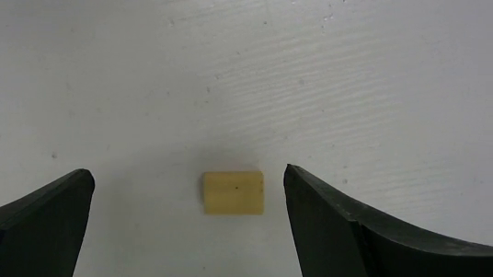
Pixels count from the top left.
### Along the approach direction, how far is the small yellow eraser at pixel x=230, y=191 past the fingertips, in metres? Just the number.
0.020

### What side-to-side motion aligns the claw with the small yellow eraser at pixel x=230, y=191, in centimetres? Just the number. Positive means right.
+2.1

